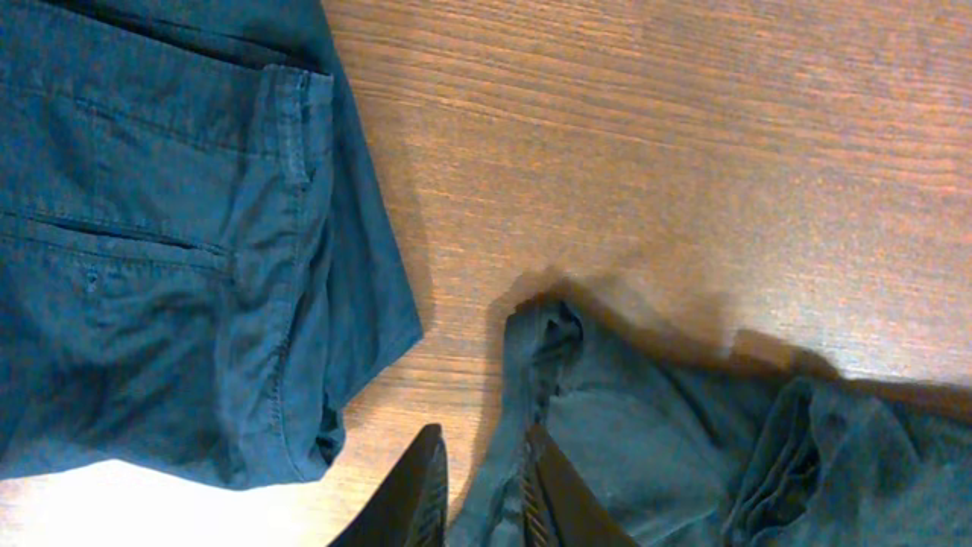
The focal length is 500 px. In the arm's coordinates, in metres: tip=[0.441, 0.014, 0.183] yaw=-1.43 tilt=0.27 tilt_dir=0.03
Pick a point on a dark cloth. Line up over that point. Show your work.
Dark cloth: pixel (207, 304)
Spot straight below the gripper: (475, 270)
Error right in the image ≈ -0.144 m
Error up in the image ≈ -0.016 m
Image right, in the arm's axes = (cos(yaw), sin(yaw)) = (cos(-1.43), sin(-1.43)) = (0.140, -0.990)
Image up, in the arm's axes = (-sin(yaw), cos(yaw)) = (0.990, 0.140)
Move = error right × image right + error up × image up = -0.144 × (0.140, -0.990) + (-0.016) × (0.990, 0.140) = (-0.036, 0.140) m
Target = tip + move = (0.441, 0.014) + (-0.036, 0.140) = (0.405, 0.154) m
Length of the move = √((-0.036)² + 0.140²) = 0.145 m
Already lined up (within 0.02 m)? 0.145 ≥ 0.02, so no
